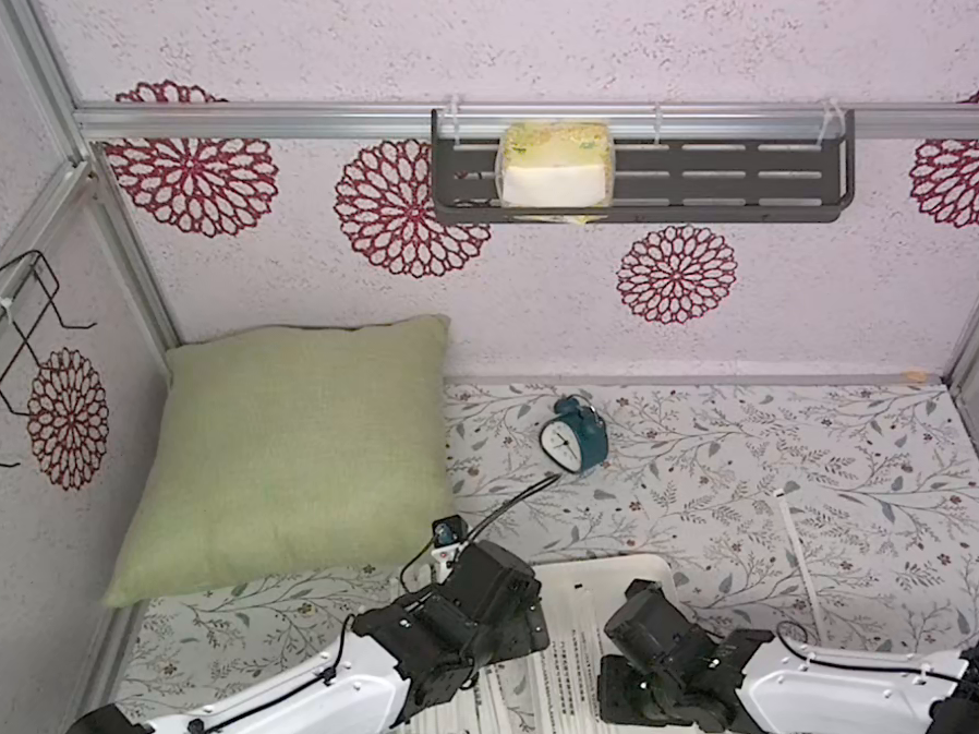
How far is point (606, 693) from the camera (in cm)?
81.0
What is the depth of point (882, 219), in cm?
109.0
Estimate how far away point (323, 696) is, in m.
0.537
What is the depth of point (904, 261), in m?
1.138
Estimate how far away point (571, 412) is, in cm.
109.3
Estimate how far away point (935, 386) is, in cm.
124.1
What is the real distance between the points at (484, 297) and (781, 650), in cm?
70.9
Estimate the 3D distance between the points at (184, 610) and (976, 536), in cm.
101.6
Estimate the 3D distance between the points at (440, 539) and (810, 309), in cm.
71.1
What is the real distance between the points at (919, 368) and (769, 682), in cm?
84.8
